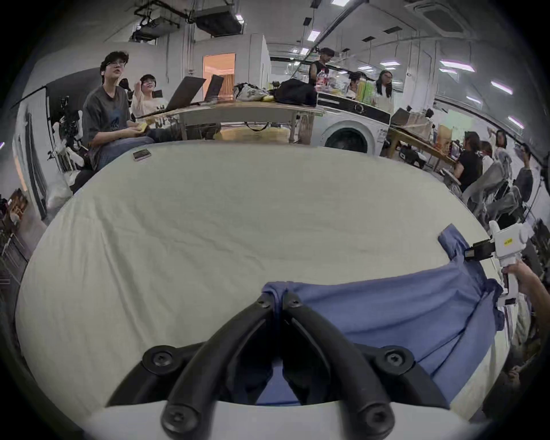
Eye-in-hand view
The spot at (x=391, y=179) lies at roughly 529 mm from the camera.
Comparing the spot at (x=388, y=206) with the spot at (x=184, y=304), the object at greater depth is the spot at (x=388, y=206).
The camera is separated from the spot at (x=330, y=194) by 375 mm.
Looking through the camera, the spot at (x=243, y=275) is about 205 mm away.
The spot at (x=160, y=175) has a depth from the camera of 390 mm.
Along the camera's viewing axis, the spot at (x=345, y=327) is 131 mm out.
